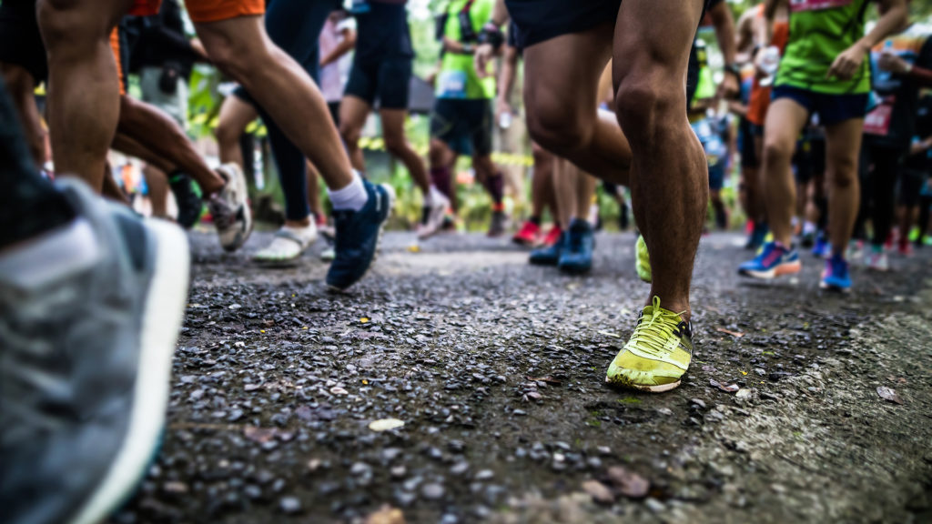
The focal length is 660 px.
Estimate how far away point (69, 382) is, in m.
0.684
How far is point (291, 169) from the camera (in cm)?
213.7
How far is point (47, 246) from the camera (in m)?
0.687
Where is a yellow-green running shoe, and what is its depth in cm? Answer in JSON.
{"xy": [654, 351], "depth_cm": 113.8}
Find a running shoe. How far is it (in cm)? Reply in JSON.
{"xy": [359, 236], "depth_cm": 161.1}
